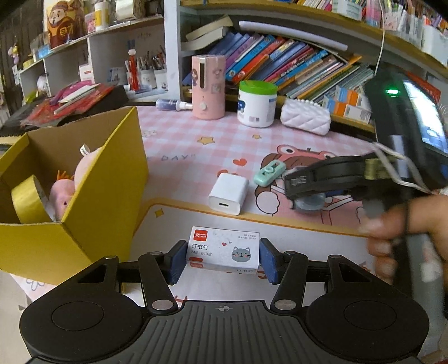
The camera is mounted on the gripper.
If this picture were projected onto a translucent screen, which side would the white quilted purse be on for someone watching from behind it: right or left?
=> left
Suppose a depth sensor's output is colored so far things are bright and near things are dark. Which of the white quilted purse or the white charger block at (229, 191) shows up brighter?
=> the white quilted purse
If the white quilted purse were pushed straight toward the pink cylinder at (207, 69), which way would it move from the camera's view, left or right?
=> left
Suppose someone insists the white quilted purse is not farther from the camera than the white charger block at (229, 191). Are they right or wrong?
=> wrong
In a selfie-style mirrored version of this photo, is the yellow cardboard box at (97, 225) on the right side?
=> yes
